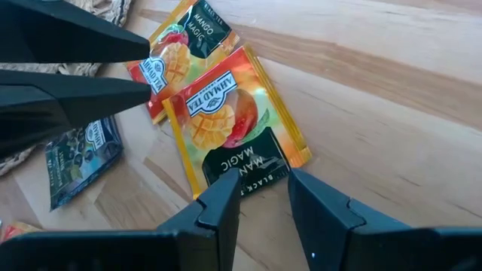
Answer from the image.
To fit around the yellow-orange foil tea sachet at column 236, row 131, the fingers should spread 6.2 centimetres.
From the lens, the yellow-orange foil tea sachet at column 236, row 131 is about 12.4 centimetres away.
